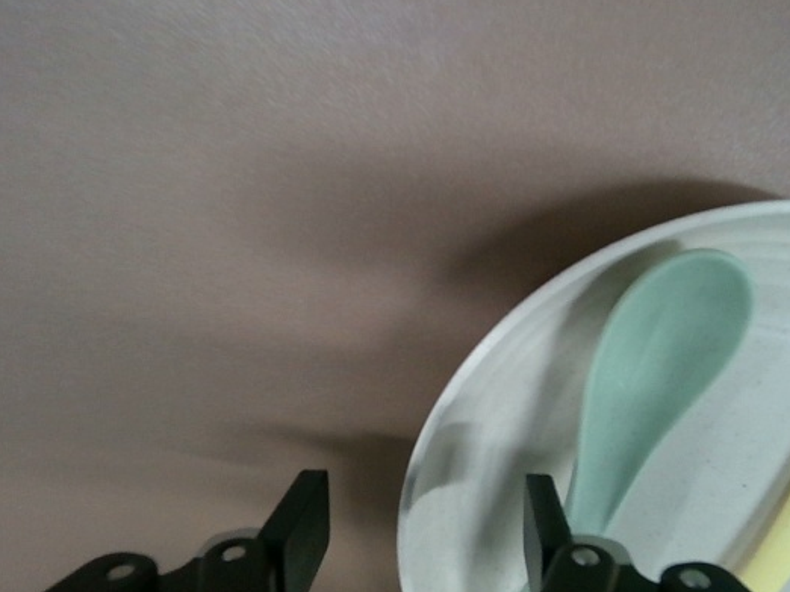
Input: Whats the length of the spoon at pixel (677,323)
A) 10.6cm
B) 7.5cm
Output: B
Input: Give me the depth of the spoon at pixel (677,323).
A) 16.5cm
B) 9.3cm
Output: A
